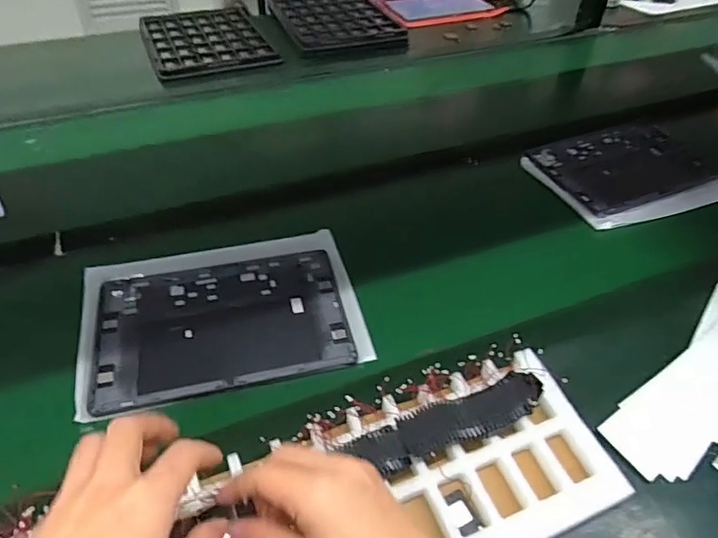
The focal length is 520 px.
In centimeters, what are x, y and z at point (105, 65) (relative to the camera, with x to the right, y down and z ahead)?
(-54.3, -43.7, 113.5)

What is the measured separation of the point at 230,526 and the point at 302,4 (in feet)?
3.748

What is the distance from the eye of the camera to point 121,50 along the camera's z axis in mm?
1156

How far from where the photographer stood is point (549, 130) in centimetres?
81.9

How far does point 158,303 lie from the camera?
56.8 cm

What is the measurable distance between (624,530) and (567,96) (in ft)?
3.442

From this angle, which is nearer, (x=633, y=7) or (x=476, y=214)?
(x=476, y=214)

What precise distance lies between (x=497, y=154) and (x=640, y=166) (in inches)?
8.56

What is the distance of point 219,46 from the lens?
1034 millimetres

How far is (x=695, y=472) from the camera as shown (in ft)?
1.454

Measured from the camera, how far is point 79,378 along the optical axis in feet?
1.638

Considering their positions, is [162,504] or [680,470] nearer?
[162,504]

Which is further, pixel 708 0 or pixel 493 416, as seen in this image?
pixel 708 0

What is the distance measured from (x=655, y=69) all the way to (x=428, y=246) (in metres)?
1.358

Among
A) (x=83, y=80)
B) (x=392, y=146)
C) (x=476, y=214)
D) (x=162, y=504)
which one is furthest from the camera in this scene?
(x=83, y=80)

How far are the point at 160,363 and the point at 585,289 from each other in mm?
474

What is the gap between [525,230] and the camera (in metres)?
0.748

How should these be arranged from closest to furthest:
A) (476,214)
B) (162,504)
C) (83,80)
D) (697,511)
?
1. (162,504)
2. (697,511)
3. (476,214)
4. (83,80)

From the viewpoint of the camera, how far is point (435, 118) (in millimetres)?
1029

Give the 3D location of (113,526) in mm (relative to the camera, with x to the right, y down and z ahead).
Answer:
(-115, 121, 246)

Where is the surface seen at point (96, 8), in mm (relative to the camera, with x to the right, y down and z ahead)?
(-1085, -1079, 2199)

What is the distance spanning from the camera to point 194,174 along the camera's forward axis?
816mm

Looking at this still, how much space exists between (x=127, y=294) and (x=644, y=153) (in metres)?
0.756
